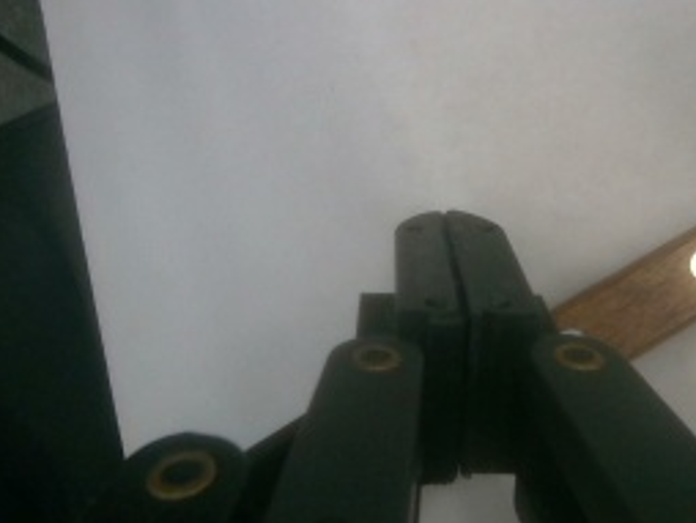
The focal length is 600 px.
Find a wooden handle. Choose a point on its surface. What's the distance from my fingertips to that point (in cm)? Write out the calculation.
Where the fingertips would meet: pixel (438, 253), depth ≈ 11.2 cm
Wooden handle: pixel (639, 308), depth ≈ 10.2 cm
Forward = object depth - fingertip depth = 10.2 - 11.2 = -1.0 cm
Right of the fingertips ≈ 3.4 cm
Down from the fingertips ≈ 0.9 cm
Total distance = sqrt(forward^2 + right^2 + down^2) = sqrt((-1.0)^2 + 3.4^2 + 0.9^2) = 3.7 cm
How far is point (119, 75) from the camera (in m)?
0.151
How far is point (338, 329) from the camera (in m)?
0.122
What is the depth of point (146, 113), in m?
0.146
